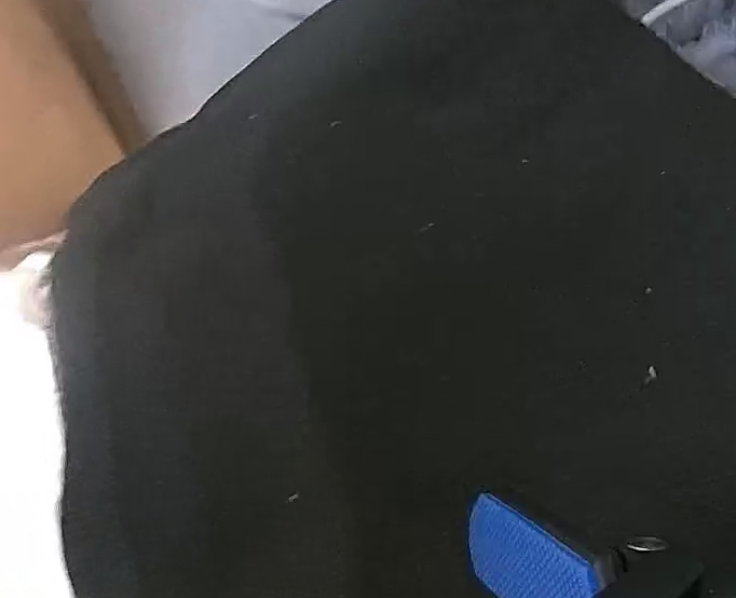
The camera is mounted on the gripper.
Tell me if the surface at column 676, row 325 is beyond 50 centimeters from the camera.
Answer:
no
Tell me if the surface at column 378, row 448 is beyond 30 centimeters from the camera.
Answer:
no
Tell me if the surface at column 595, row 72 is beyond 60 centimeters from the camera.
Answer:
no
